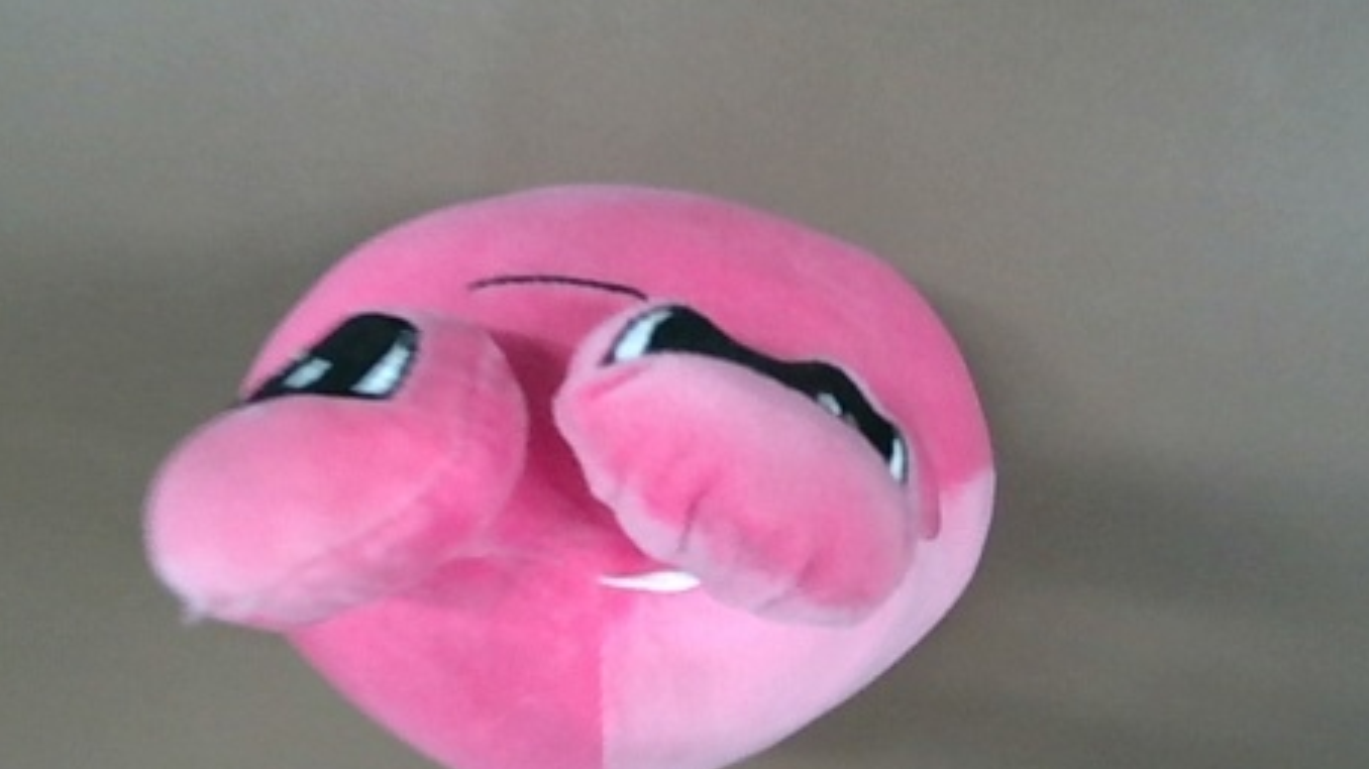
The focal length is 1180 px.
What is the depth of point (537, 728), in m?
0.226
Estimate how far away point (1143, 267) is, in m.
0.332
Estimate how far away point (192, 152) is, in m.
0.354
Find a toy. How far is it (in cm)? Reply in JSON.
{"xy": [601, 476], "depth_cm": 17.1}
